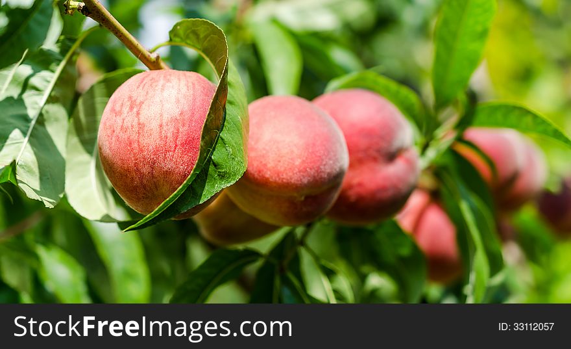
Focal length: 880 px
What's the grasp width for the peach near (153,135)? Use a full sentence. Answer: The estimated width of the peach near (153,135) is 6.6 centimeters.
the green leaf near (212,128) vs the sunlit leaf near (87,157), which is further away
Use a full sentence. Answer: Measured from the camera, the farther of the green leaf near (212,128) and the sunlit leaf near (87,157) is the sunlit leaf.
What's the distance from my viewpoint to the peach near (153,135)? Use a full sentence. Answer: From the viewpoint of this photo, the peach near (153,135) is 40.6 centimeters away.
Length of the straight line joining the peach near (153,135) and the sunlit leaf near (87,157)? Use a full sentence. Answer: The sunlit leaf near (87,157) lies at a distance from the peach near (153,135) of about 8.4 centimeters.
